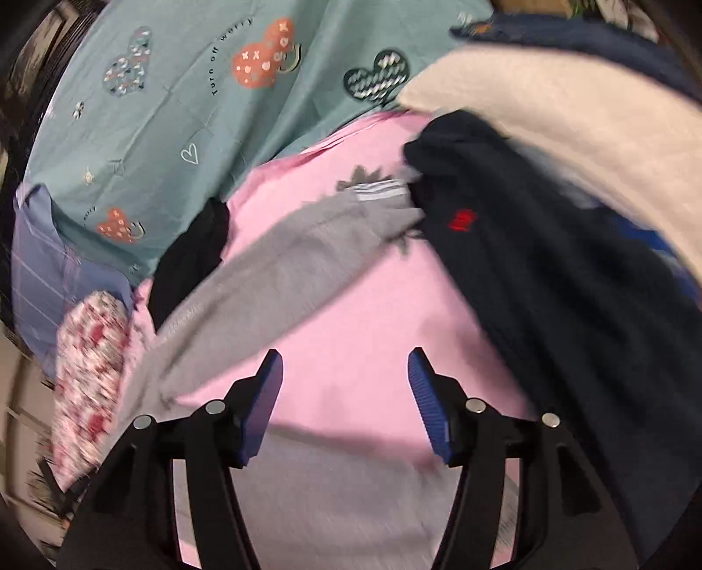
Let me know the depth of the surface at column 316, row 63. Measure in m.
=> 0.391 m
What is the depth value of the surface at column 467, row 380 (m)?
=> 0.180 m
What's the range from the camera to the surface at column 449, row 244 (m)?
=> 0.229 m
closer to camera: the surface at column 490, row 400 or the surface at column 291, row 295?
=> the surface at column 490, row 400
